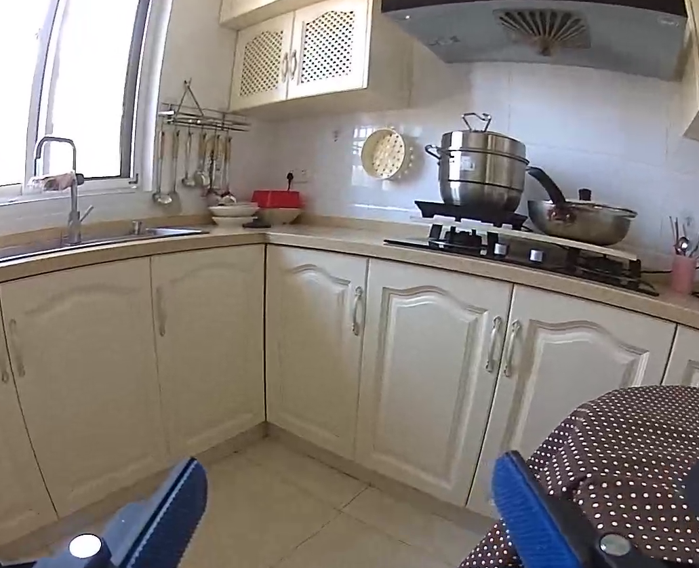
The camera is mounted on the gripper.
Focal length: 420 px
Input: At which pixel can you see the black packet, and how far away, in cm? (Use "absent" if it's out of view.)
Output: absent
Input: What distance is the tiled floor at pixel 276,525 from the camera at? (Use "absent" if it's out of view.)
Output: Somewhere near 105 cm.
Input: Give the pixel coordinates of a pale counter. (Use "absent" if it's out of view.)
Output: 331,237
